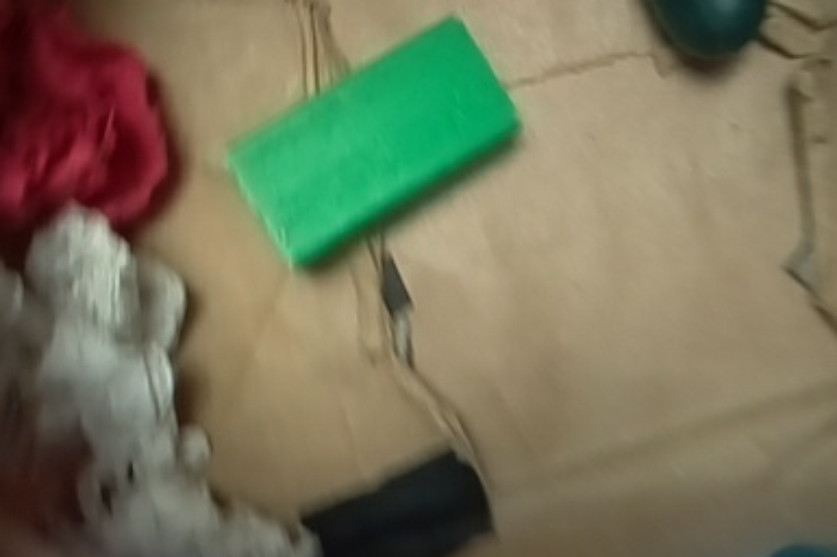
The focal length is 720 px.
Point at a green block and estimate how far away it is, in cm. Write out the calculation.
Position in the image: (344, 159)
Edges: (257, 213), (493, 73)
Apparent size = √((493 − 257)² + (213 − 73)²) = 274 px
True size ≈ 5.9 cm
Distance from the camera = focal length × true size / apparent size = 720 × 5.9 / 274 = 15.5 cm
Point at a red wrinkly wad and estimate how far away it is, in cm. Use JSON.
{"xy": [40, 120], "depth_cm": 14.2}
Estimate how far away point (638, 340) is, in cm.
17.0
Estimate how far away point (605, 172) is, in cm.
16.8
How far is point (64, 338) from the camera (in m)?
0.145
